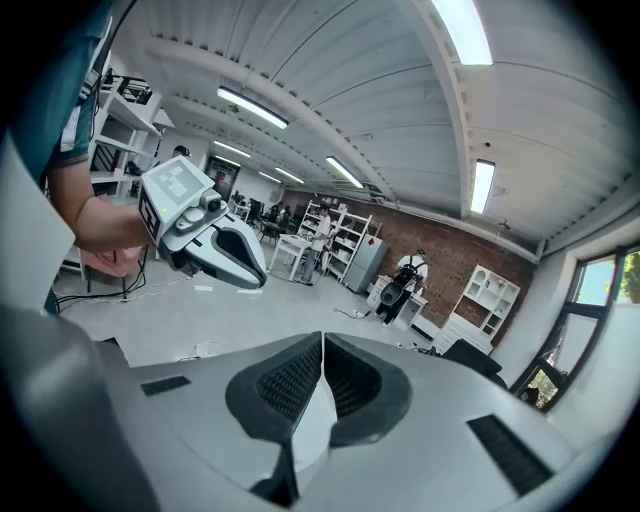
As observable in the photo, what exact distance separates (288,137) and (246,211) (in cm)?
403.7

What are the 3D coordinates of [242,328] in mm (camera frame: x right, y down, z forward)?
(-1016, 933, 1745)

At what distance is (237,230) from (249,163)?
7.732 m

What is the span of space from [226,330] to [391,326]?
350.3cm

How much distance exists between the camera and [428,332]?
3.463 m

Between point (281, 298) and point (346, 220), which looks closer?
point (281, 298)

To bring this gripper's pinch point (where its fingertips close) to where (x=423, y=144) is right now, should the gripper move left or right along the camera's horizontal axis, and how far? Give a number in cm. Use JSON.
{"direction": "right", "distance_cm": 176.5}

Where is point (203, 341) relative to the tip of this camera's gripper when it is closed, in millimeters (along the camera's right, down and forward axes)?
(-1277, 876, 1183)

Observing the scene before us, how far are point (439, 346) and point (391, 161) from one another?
172.30 inches

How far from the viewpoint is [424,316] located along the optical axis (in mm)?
3655

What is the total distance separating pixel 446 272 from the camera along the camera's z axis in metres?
3.439

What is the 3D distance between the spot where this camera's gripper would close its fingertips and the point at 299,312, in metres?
2.694

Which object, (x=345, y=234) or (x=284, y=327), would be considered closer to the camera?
(x=284, y=327)

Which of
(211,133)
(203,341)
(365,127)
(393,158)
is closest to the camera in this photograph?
(203,341)

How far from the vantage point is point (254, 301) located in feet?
7.794

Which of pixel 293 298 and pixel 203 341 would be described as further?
pixel 293 298

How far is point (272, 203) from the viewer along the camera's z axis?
23.328 feet

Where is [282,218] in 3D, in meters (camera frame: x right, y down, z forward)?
(-1.672, -1.727, 6.486)

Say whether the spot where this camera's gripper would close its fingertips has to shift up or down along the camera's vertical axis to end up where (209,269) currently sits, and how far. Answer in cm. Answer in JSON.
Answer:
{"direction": "up", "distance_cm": 3.7}

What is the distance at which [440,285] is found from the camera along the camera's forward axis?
350.1cm

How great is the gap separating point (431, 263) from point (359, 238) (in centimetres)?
246.8

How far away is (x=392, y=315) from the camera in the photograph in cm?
326.8

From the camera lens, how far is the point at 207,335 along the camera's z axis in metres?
1.388

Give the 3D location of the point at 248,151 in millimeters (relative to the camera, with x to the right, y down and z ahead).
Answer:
(-3098, -4586, 5390)

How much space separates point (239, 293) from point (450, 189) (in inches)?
191.34

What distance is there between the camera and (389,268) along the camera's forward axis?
4675 mm

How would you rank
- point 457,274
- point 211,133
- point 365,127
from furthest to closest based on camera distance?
point 211,133 > point 457,274 > point 365,127
